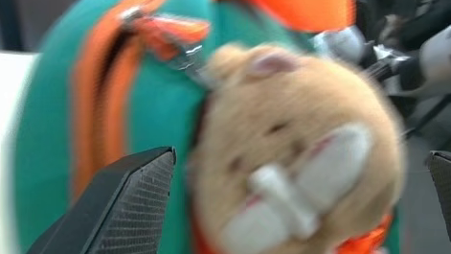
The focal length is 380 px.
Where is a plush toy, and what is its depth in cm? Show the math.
Pixel: (297, 165)
Edges: (194, 205), (393, 205)
Size in the image = 393 − 194 = 199 px
Physical size ≈ 6.8 cm
Distance = focal length × physical size ÷ size in the image = 380 × 6.8 ÷ 199 = 13.0 cm
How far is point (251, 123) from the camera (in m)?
0.13
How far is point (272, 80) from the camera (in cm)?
13.1
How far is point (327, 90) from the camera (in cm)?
12.7
